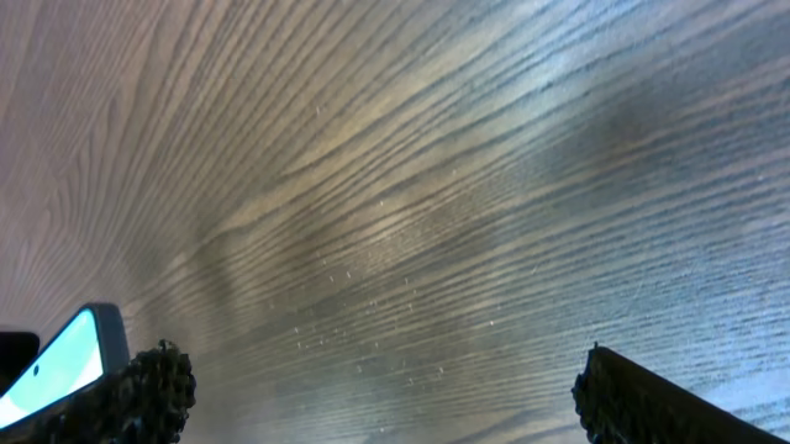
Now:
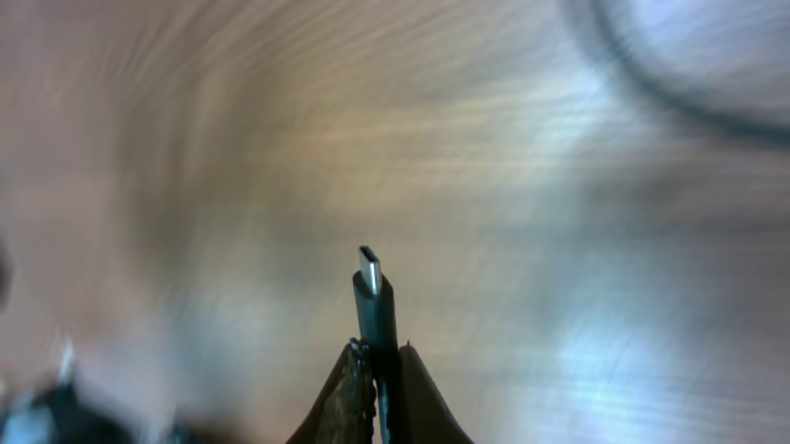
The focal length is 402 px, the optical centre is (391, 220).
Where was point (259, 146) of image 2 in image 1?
[256, 220]
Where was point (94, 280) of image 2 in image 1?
out of view
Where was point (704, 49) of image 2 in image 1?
out of view
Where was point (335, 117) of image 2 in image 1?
[339, 128]
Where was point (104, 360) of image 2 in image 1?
out of view
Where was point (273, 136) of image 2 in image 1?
[269, 198]
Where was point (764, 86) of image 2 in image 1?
out of view
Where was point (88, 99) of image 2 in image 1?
[62, 263]
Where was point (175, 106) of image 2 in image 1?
[149, 222]
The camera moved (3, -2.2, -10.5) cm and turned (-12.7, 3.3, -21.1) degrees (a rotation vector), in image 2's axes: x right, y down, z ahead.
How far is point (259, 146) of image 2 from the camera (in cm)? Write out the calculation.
Same point in image 1: (256, 220)
Lens distortion: small
With the camera's turn undone = (256, 220) rotated by (12.7, -3.3, 21.1) degrees = (251, 74)
Disparity in y = 74 - 146 = -72 px
Pixels from centre = 74 - 220 = -146 px
Depth = (focal length * move down - pixels from centre * move ahead) / disparity = (402 * (-2.2) - (-146) * (-10.5)) / (-72) = (-884.4 - 1533) / (-72) = -2417.4 / (-72) = 33.6 cm
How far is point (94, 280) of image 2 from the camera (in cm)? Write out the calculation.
Same point in image 1: out of view, so can't triangulate
Depth ~ 62.9 cm
